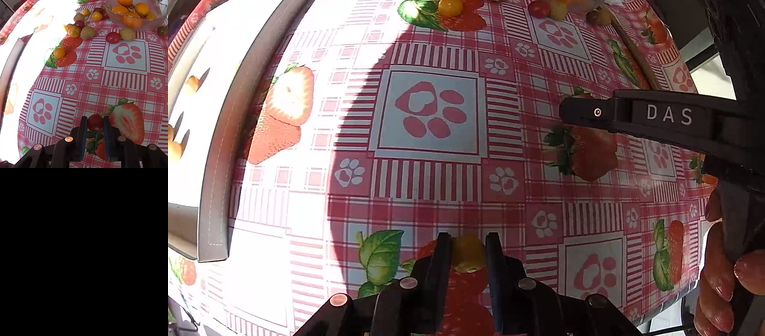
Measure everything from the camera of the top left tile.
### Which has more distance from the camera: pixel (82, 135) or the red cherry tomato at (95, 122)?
the red cherry tomato at (95, 122)

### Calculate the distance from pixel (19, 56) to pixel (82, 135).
11.2 in

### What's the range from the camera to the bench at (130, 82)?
5.3 in

